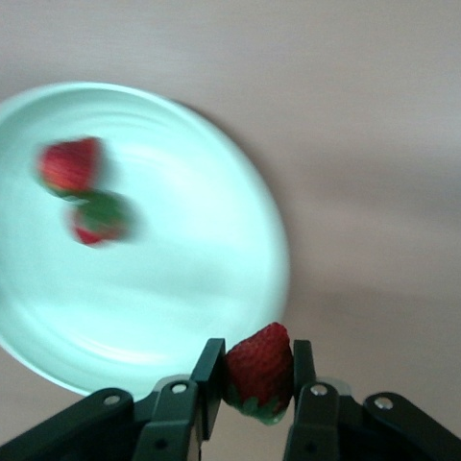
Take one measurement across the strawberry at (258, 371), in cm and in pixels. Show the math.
Actual span ≈ 3.2 cm
Endpoints: (257, 417), (260, 330)
Span in pixels = sqrt((260 - 257)^2 + (417 - 330)^2) = 87 px
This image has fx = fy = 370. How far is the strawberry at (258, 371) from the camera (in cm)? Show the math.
Depth = focal length * actual span / span in pixels = 370 * 3.2 / 87 = 13.6 cm
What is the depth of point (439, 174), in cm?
22.4
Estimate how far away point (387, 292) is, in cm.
24.7
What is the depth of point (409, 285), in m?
0.245
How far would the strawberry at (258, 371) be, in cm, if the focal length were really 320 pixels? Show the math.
Depth = focal length * actual span / span in pixels = 320 * 3.2 / 87 = 11.8 cm
